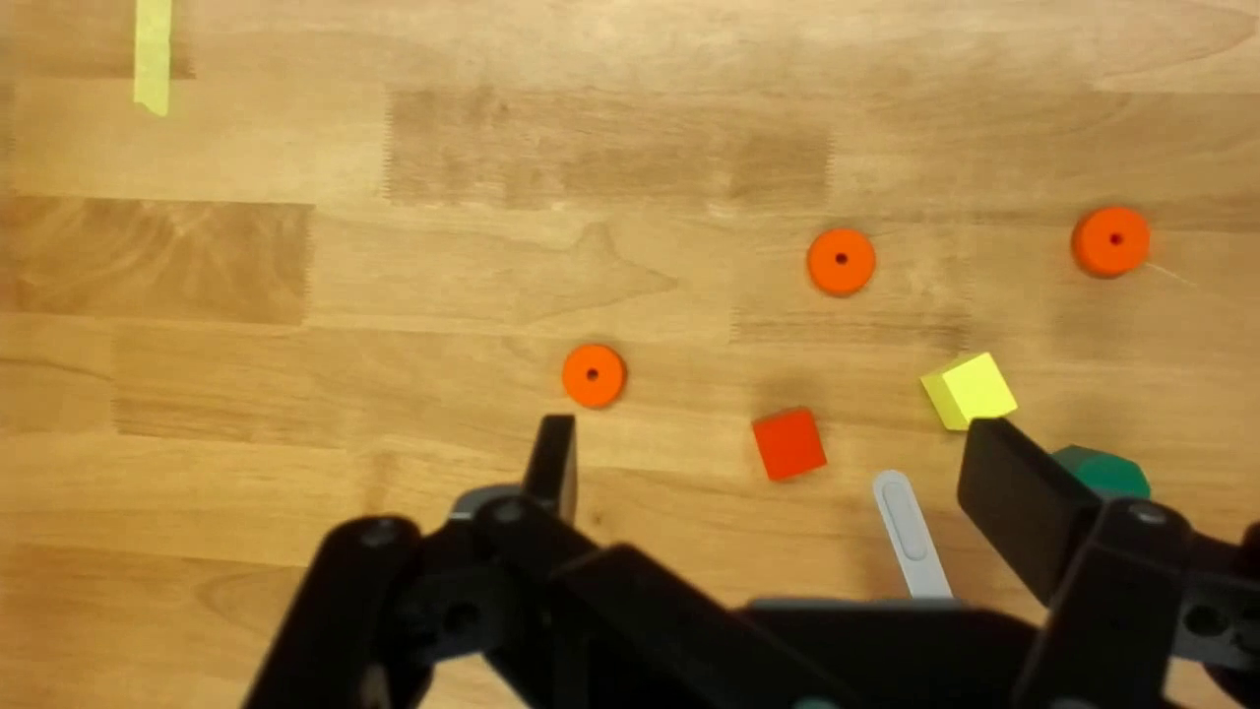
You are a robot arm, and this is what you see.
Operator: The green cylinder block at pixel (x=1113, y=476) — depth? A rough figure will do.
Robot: 37 centimetres.
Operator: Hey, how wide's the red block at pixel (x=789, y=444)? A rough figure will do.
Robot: 3 centimetres.
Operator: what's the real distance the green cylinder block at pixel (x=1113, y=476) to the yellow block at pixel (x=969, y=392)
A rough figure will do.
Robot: 8 centimetres.
